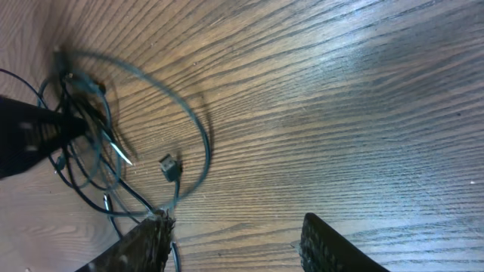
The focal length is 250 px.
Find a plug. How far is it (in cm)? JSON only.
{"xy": [169, 165], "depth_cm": 23.9}
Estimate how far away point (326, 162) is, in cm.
16.8
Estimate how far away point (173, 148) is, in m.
0.24
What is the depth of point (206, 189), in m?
0.23
